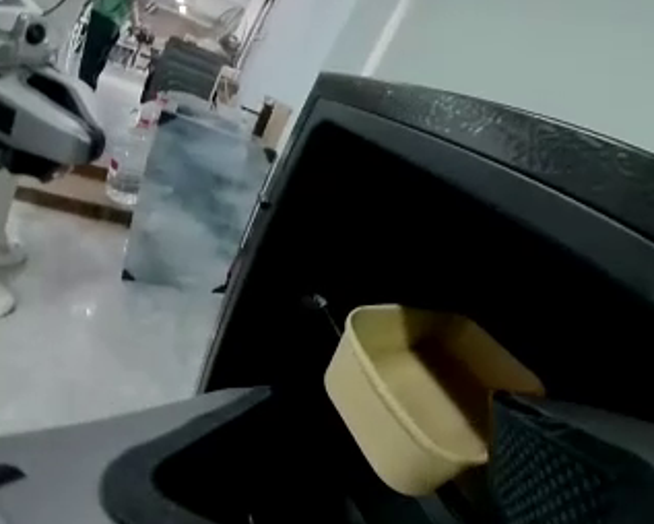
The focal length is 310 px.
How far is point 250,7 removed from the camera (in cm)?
470.4

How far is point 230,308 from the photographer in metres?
0.278

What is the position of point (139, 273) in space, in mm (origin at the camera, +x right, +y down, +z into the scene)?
(-877, 58, 1377)

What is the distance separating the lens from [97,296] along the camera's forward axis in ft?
3.965

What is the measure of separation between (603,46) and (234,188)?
1383mm

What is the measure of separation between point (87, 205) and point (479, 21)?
2098 millimetres

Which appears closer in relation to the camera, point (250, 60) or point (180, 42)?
point (180, 42)

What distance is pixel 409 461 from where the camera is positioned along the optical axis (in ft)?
0.420

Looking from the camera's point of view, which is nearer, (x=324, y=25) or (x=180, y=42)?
(x=324, y=25)

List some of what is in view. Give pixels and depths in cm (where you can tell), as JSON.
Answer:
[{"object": "container", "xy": [411, 386]}, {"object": "fridge", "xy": [545, 174], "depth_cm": 7.6}]

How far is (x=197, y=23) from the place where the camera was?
189.67 inches

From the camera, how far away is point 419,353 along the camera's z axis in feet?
0.779

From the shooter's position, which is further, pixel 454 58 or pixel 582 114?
pixel 454 58

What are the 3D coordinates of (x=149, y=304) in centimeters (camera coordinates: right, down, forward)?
(-79.5, 19.1, 132.9)

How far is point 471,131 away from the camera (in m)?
0.100

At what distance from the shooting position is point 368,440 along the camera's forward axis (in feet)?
0.499

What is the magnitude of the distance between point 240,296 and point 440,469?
0.204m

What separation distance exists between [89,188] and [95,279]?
777mm
